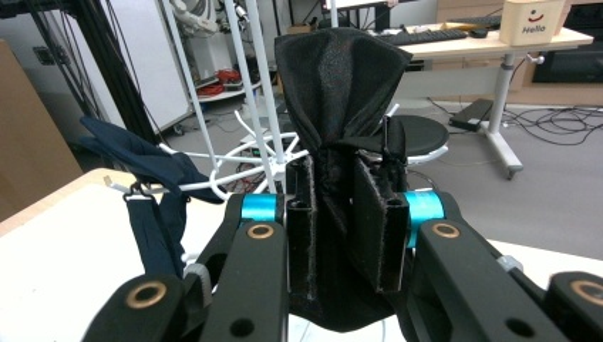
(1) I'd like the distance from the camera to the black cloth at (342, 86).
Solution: 10cm.
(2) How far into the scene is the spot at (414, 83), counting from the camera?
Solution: 173cm.
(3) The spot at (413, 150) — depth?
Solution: 103cm.
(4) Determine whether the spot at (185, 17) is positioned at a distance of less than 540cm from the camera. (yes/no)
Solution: Yes.
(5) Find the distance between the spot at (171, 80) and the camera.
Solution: 242cm.
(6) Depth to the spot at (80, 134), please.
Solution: 211cm.
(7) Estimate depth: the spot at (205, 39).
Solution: 281cm.
